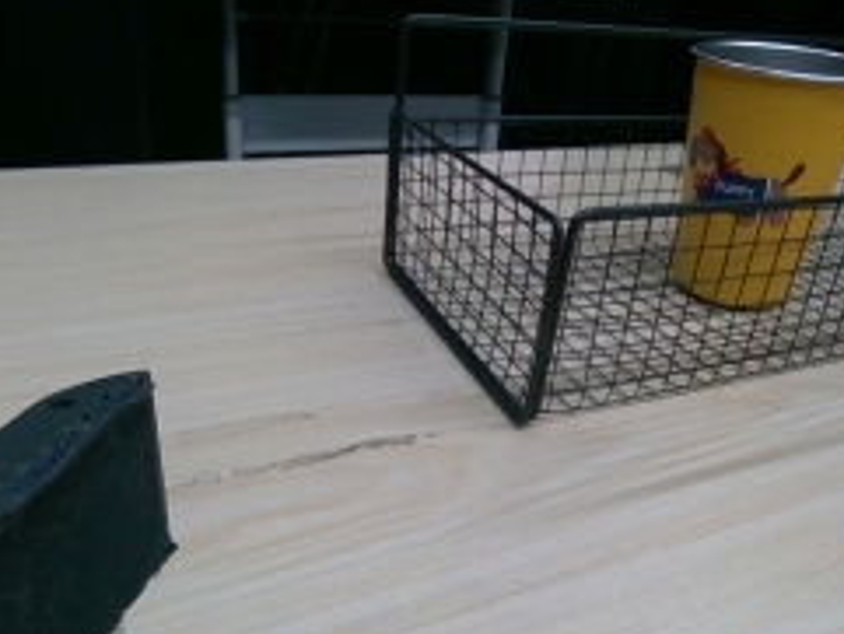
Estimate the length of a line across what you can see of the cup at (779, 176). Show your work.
Real size: about 13.0 cm
Endpoints: (768, 306), (791, 44)
Apparent size = sqrt((791 - 768)^2 + (306 - 44)^2) = 263 px
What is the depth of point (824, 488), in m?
0.254
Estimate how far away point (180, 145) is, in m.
1.954
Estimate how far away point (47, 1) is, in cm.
165.7
